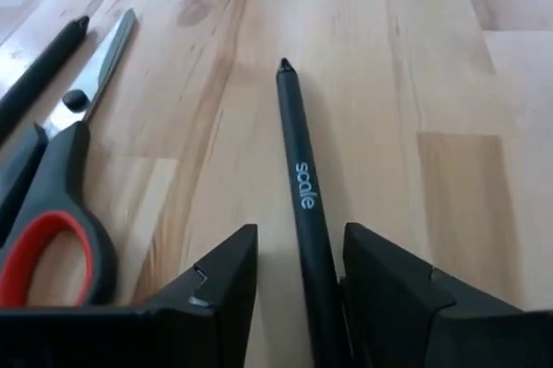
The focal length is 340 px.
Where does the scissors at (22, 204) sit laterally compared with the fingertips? Probably 0.094 m to the left.
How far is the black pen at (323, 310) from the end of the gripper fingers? Around 0.031 m, I'd say.
